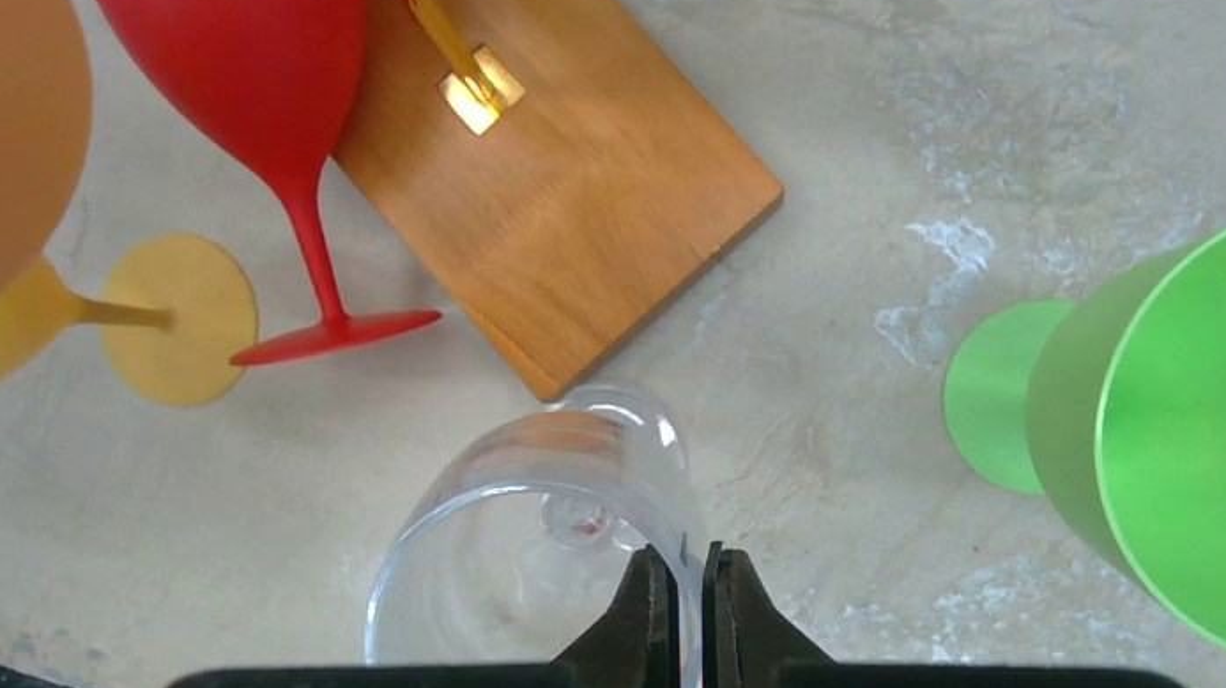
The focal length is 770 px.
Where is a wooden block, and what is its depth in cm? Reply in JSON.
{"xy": [563, 213], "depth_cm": 29.0}
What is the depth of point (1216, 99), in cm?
28.0
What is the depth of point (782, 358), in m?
0.303
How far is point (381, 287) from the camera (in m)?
0.320
